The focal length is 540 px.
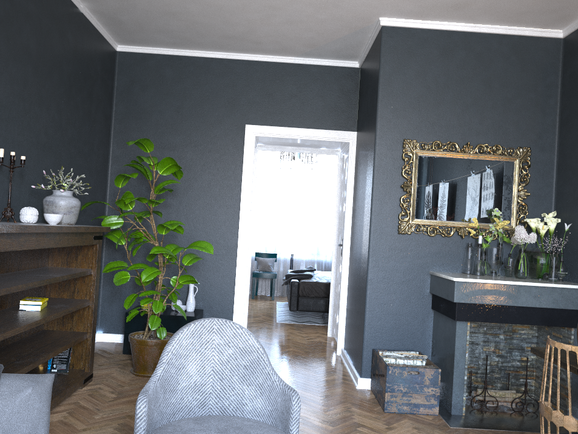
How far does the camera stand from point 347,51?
5.25 metres

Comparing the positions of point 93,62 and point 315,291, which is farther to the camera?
point 315,291

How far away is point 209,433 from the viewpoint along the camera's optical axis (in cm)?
210

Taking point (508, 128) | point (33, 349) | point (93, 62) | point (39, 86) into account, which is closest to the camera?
point (33, 349)

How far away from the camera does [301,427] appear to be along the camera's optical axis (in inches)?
133

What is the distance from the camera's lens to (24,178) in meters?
3.67

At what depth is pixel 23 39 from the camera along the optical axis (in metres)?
3.54

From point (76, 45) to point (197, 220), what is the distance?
6.44 ft

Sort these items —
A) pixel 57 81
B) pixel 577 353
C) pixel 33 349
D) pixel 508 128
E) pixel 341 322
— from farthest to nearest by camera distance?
pixel 341 322 → pixel 508 128 → pixel 57 81 → pixel 33 349 → pixel 577 353

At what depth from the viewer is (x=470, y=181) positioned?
4375 millimetres

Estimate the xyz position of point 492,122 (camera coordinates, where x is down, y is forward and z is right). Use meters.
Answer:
(-0.77, 4.41, 1.66)

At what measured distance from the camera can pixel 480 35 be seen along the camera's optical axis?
14.5ft

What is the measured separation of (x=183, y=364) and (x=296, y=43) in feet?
12.0

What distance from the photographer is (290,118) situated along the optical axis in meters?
5.52

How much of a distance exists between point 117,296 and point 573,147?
435cm

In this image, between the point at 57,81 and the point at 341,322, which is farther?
the point at 341,322

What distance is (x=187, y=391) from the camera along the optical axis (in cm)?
229

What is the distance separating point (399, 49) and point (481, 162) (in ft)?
3.74

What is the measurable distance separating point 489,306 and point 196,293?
2.88 metres

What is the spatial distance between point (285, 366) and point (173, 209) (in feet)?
6.34

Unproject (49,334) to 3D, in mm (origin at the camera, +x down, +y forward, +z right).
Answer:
(849, 3890, -1738)

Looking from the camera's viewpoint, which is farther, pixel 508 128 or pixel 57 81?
pixel 508 128

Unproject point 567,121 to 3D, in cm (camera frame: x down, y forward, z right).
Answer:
(-76, 429, 222)
